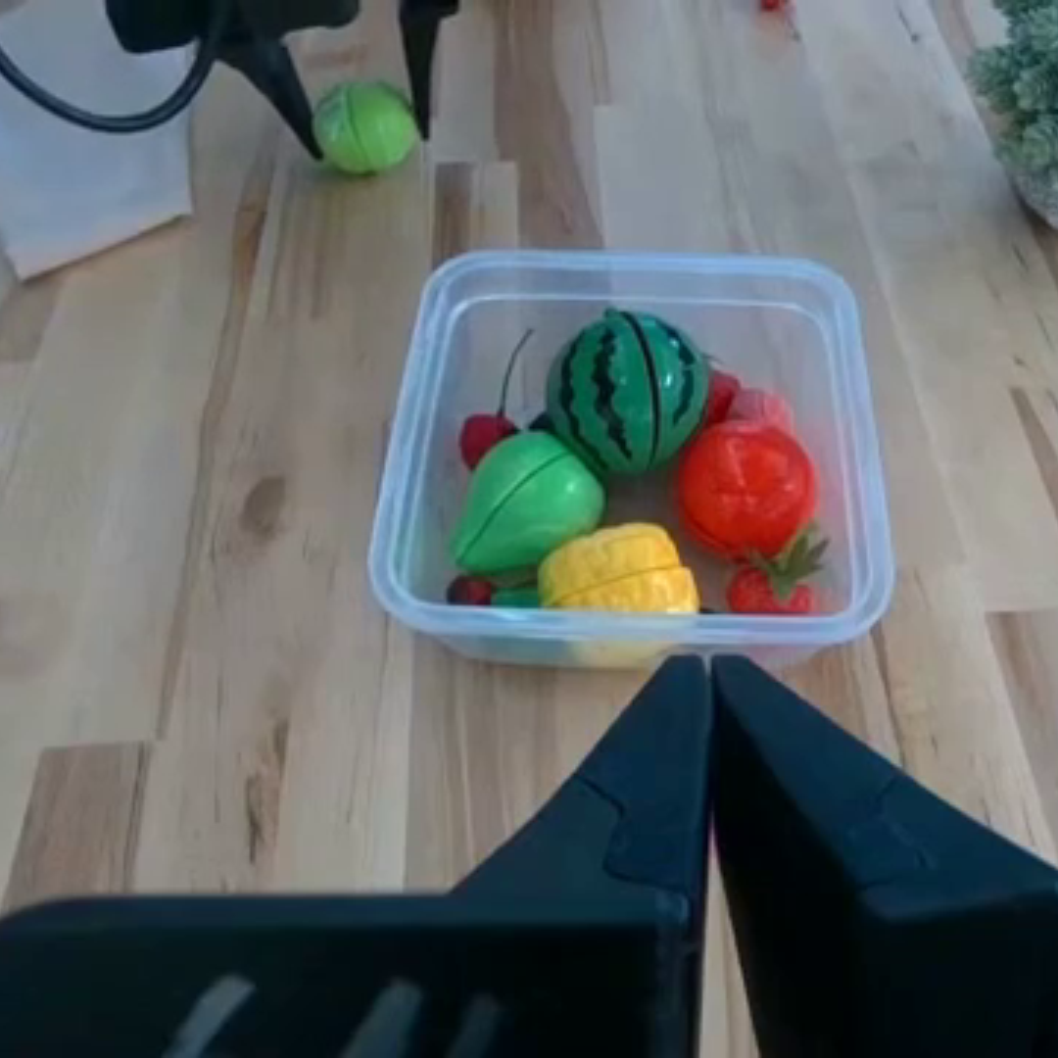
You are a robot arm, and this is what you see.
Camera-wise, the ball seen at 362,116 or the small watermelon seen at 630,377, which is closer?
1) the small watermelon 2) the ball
1
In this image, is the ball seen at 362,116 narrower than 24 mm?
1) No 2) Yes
1
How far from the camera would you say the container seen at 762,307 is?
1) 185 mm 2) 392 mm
2
